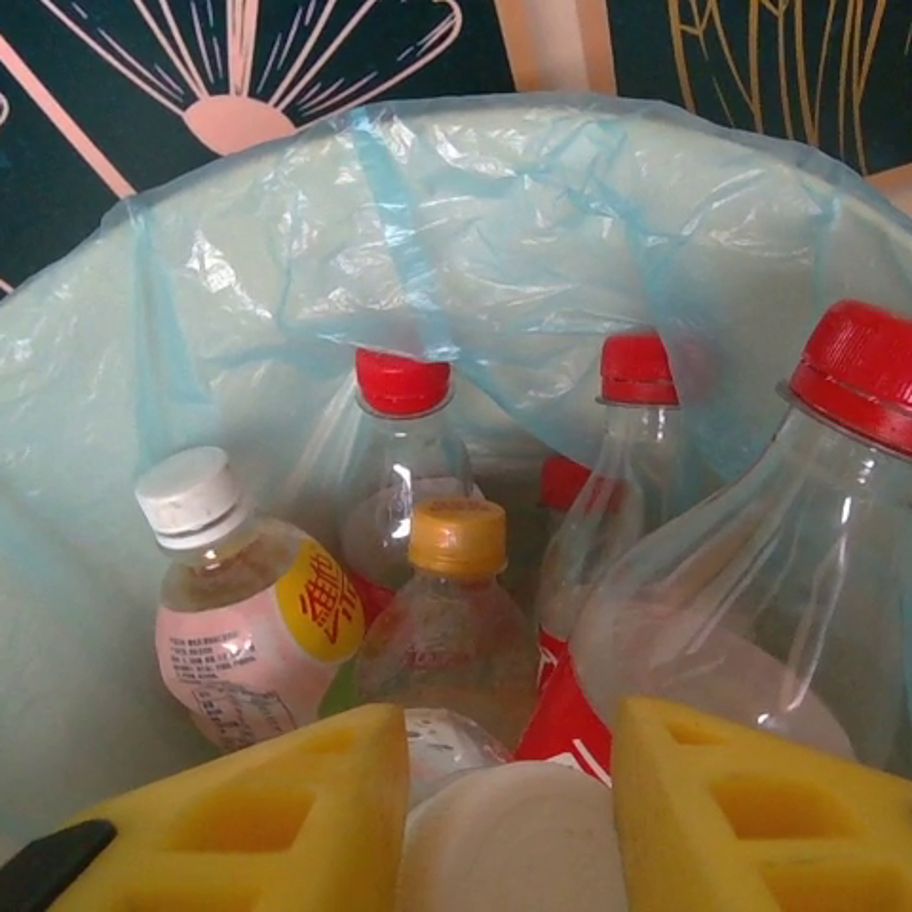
Q: Relative to the white cap at x=190, y=498, is steering to the left a move toward or away from it?
Options: toward | away from
A: toward
Q: Hit the white cap at x=190, y=498 from its right side, as seen in the image: would it move toward the picture's middle?
Options: yes | no
A: no
